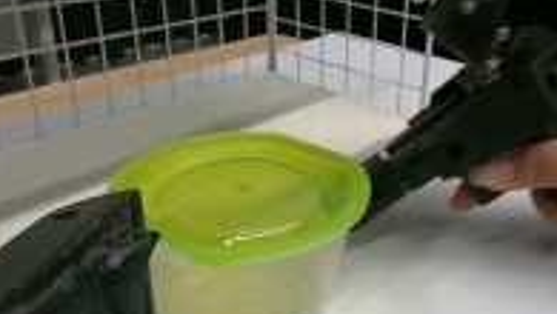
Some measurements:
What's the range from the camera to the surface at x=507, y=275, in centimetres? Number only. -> 30.9
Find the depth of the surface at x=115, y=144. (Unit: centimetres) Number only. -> 41.4
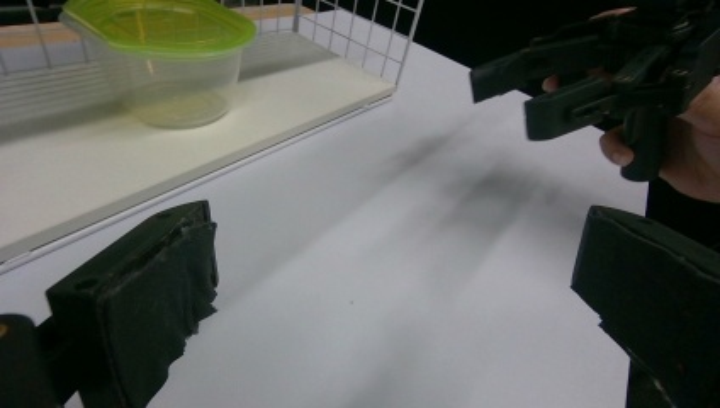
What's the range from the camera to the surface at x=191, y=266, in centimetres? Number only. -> 7.9
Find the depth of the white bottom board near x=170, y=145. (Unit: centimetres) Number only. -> 24.1
